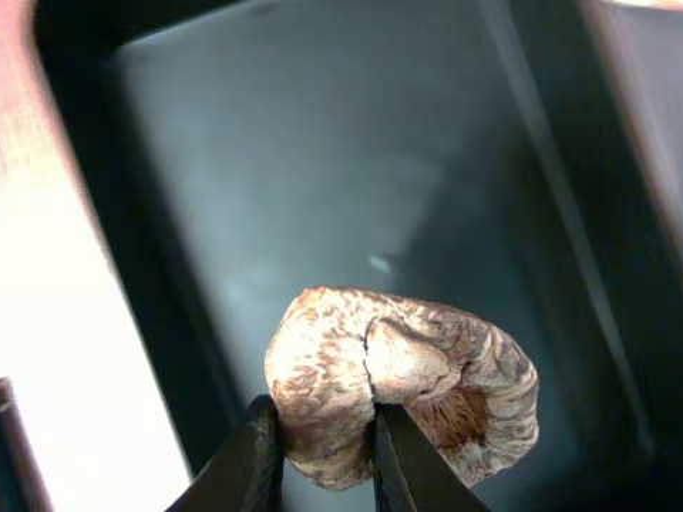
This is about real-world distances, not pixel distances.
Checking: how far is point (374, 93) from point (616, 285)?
It comes to 132 millimeters.
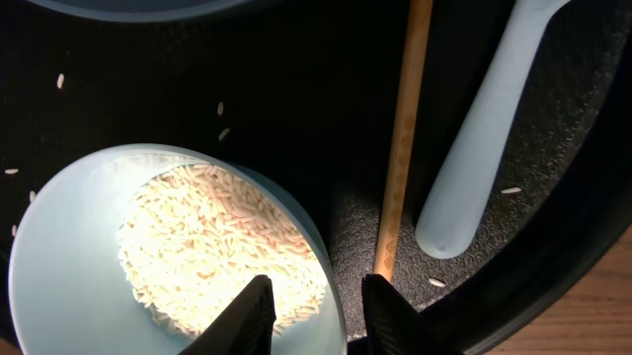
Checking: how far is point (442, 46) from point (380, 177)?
It comes to 53 millimeters.
